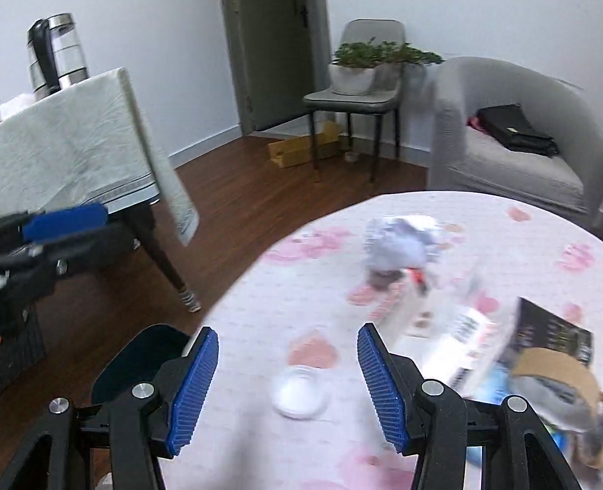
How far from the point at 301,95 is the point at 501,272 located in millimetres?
2788

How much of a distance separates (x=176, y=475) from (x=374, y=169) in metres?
1.335

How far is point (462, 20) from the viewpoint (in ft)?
3.283

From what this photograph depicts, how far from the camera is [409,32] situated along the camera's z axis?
120.3 cm

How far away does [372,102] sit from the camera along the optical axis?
1.140 metres

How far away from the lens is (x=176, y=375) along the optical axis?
83 millimetres

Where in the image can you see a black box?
(555, 338)

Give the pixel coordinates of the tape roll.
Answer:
(584, 406)

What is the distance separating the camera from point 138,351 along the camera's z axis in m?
0.486

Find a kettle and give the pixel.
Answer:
(56, 51)

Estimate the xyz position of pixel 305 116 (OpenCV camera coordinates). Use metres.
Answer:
(0.051, -1.199, 2.666)

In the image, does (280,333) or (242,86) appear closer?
(280,333)

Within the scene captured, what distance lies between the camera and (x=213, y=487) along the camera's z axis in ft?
0.376

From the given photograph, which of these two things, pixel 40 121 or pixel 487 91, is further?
pixel 487 91

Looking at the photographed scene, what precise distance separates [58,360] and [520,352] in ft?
3.856

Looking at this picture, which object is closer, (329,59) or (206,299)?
(206,299)

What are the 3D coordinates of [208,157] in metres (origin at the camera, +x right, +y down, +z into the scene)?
(-0.654, -0.623, 2.026)

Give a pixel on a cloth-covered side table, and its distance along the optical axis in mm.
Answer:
(56, 149), 405 mm

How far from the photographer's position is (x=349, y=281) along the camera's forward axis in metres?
0.231

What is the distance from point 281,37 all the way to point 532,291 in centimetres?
268.3

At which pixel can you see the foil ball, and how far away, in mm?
[401,243], 194 mm

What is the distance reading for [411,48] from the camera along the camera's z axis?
1.118 metres
